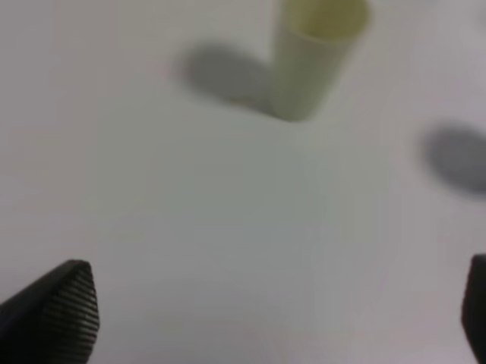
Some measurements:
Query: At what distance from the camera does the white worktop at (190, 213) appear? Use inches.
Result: 14.1
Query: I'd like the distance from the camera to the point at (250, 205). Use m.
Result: 0.365
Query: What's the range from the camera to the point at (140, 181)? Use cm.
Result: 37.1
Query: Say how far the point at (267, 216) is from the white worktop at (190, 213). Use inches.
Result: 2.4
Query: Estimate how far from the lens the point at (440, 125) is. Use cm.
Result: 42.9
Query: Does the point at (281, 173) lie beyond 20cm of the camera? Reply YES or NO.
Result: YES.
